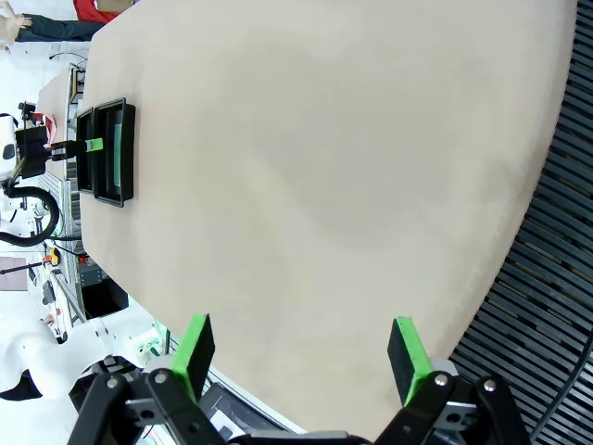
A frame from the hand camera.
| the long black ribbed rack seen at (x=547, y=278) camera depth (cm) | 17 |
| pixel (x=91, y=58) vs pixel (x=311, y=317) farther | pixel (x=91, y=58) |
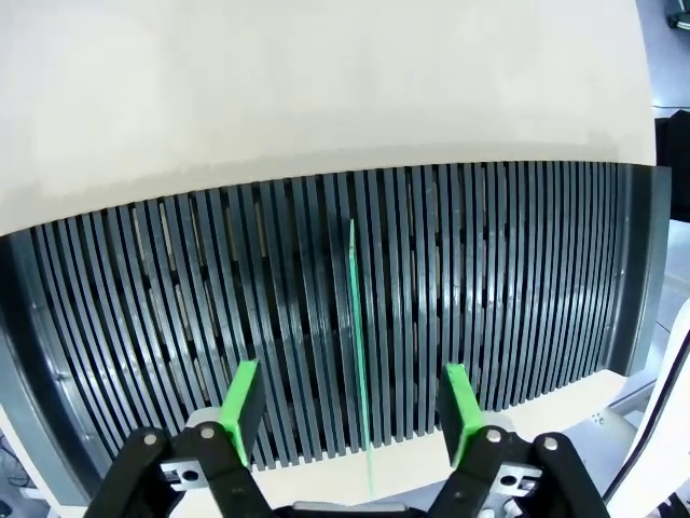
| the BCB seen at (x=354, y=281) camera depth (cm) | 20 |
| pixel (x=570, y=15) vs pixel (x=97, y=341) farther | pixel (x=570, y=15) |
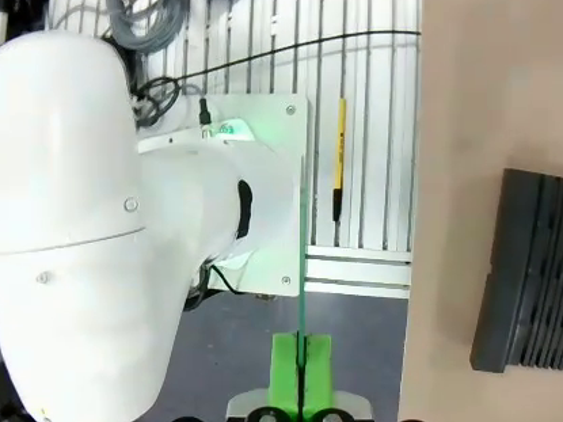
| pixel (x=558, y=42) camera depth (cm) | 38 |
| pixel (x=179, y=372) vs pixel (x=162, y=34) farther | pixel (x=179, y=372) |
